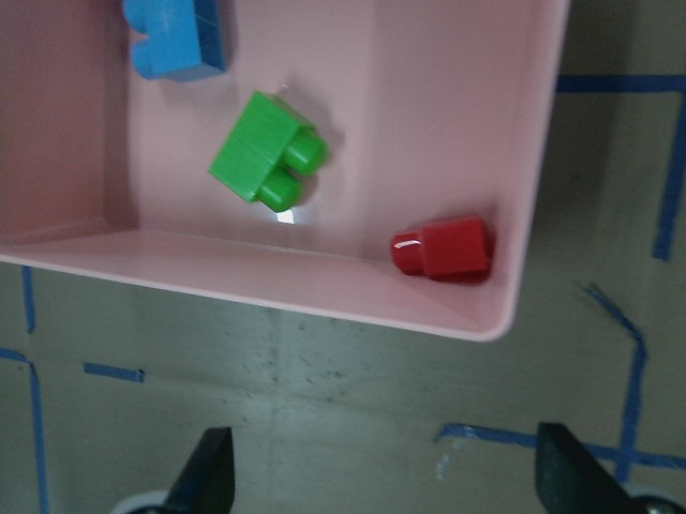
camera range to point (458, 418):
14.9 inches
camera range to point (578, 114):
12.7 inches
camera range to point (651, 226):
12.8 inches
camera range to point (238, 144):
13.1 inches
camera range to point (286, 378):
15.8 inches
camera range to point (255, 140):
13.0 inches
